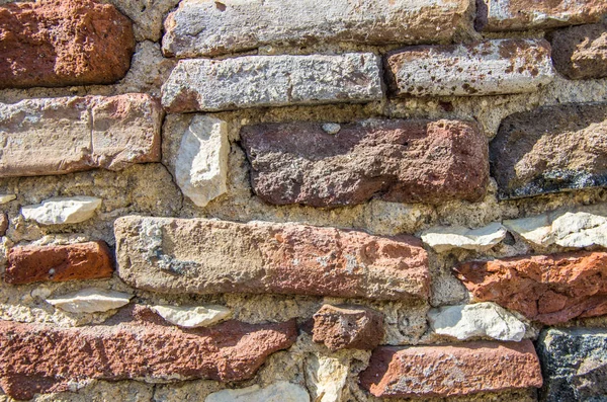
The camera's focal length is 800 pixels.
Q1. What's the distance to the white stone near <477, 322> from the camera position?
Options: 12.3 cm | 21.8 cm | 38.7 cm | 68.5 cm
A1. 68.5 cm

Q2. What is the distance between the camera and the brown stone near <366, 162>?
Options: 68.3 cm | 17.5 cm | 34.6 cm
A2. 68.3 cm

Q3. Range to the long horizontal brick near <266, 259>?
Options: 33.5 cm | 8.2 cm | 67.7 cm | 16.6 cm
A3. 67.7 cm

